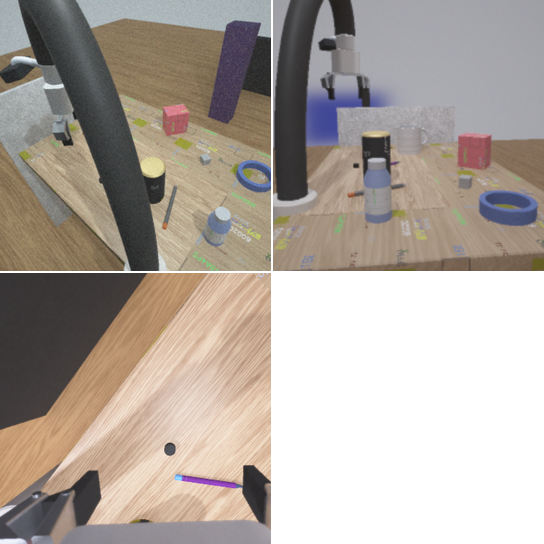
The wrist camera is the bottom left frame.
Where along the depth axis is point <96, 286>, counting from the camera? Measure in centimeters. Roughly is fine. 81 cm
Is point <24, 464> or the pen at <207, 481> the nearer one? the pen at <207, 481>
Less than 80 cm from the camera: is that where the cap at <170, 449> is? yes
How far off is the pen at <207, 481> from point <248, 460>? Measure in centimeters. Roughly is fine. 7 cm
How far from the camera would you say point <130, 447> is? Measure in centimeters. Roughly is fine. 36 cm
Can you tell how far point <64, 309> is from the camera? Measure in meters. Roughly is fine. 0.75 m
